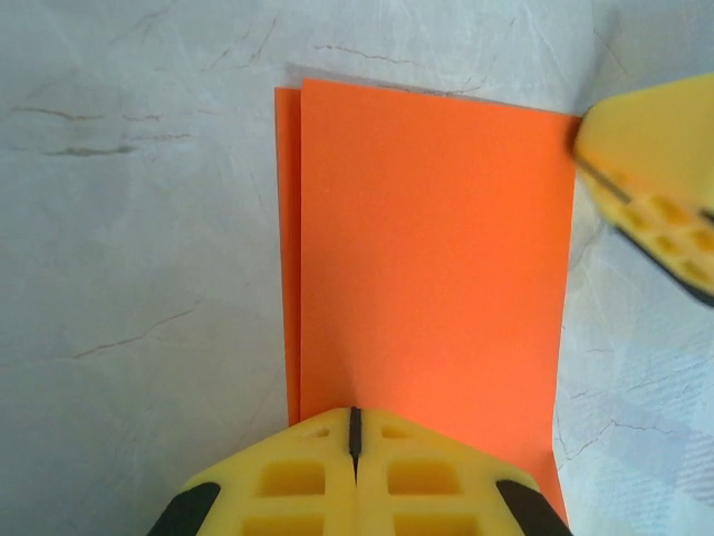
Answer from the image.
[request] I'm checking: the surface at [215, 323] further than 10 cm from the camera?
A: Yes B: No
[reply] B
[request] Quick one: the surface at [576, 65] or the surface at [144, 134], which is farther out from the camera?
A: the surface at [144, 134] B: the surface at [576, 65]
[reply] B
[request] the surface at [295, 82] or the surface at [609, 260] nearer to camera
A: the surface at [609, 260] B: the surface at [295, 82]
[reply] B
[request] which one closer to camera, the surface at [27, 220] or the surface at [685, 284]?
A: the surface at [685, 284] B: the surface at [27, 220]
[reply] B
